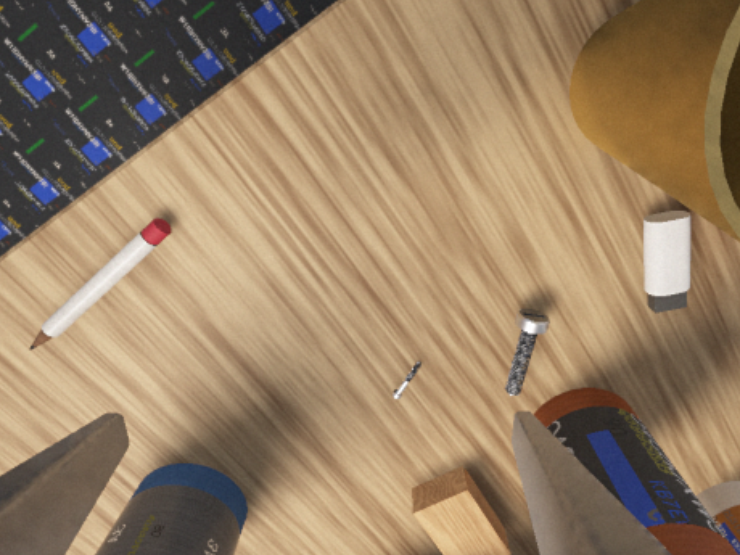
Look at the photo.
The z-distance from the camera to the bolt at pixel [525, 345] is 0.219 m.
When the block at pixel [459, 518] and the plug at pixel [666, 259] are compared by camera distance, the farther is the block.
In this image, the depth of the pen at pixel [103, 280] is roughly 0.218 m.
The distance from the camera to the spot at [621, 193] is 0.201 m.
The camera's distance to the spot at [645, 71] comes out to 0.113 m.
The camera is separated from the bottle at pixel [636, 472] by 0.185 m.
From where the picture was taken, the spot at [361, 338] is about 0.233 m away.
